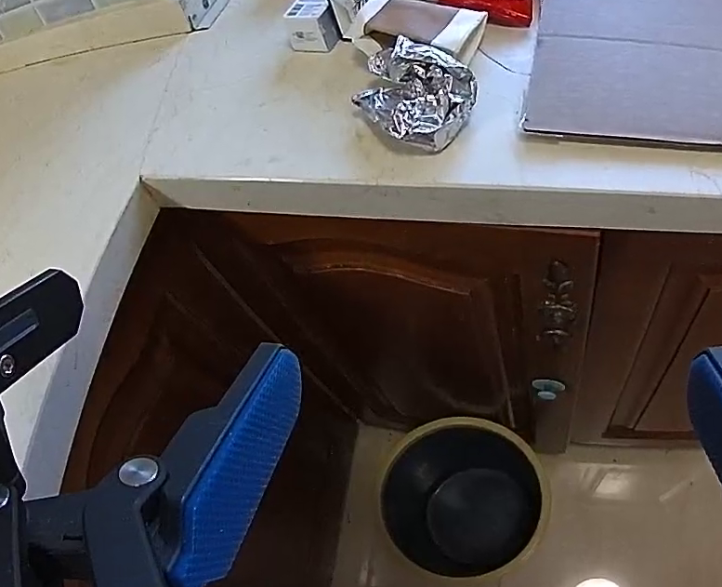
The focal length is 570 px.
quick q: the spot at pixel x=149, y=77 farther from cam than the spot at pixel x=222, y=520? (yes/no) yes
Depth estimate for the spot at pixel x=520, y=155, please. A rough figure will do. approx. 33 centimetres
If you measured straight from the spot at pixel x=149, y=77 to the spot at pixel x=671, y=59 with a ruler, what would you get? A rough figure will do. approx. 44 centimetres
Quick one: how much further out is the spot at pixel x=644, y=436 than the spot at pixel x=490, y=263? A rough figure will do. approx. 39 centimetres
